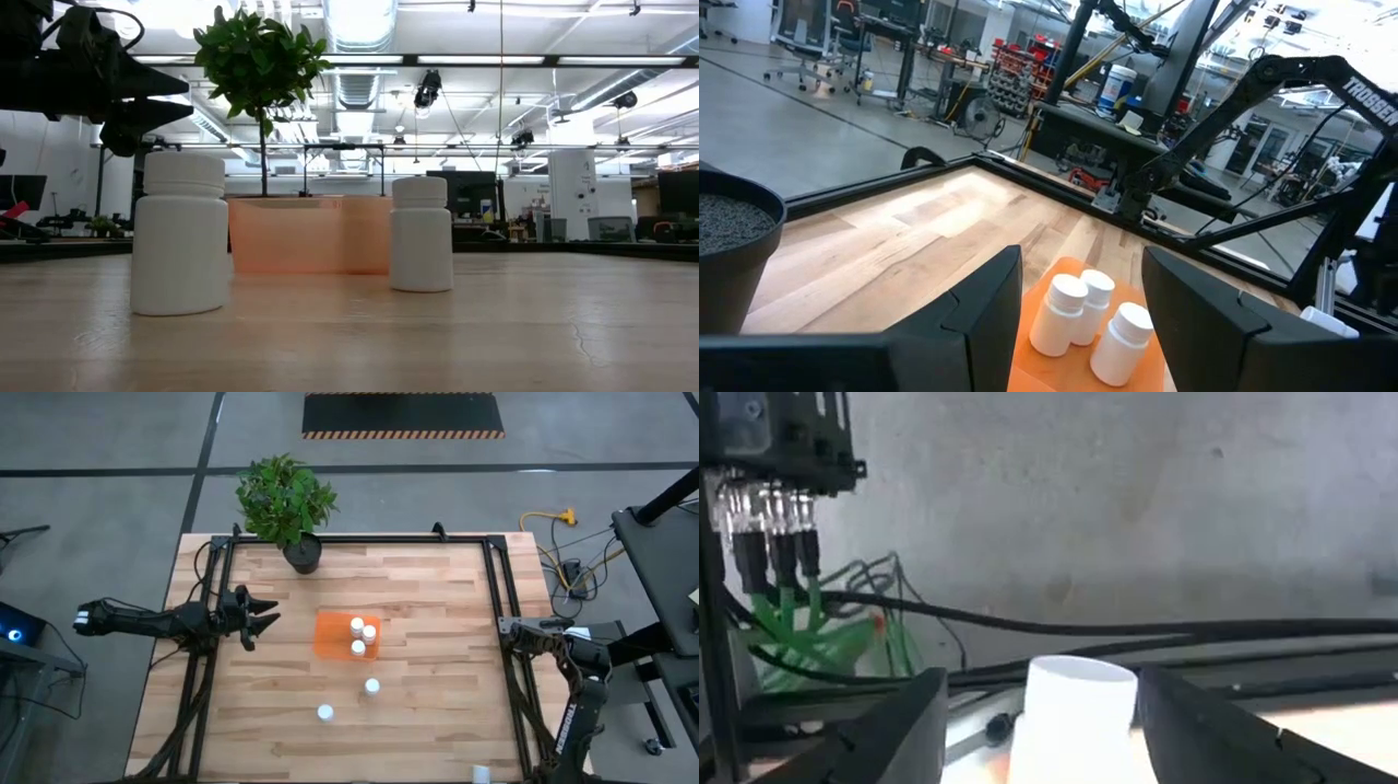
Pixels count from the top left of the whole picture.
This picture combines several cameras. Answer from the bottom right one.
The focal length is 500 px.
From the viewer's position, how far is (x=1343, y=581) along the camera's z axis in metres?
1.157

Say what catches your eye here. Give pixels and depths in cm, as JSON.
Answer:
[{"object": "white bottle", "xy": [1069, 738], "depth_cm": 16.6}]

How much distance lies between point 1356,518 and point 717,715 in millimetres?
1271

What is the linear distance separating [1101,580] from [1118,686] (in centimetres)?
92.2

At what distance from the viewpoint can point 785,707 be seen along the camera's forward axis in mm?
182

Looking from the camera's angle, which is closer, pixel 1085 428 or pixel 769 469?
pixel 769 469

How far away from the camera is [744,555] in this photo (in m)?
0.226

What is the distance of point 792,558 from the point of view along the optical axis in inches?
10.87

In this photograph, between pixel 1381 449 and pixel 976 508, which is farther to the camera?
pixel 1381 449

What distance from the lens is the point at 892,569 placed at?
1019mm

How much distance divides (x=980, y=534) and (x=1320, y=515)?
737 mm

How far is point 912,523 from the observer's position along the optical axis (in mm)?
1024

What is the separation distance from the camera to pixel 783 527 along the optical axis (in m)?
0.270

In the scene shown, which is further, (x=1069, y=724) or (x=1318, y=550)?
(x=1318, y=550)

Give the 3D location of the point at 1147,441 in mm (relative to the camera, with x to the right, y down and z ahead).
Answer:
(204, -303, 1075)

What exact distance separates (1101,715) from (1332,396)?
119.4 centimetres

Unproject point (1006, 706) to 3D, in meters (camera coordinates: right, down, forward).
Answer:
(-0.016, 0.043, 0.179)

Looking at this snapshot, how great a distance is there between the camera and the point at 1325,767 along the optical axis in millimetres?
65
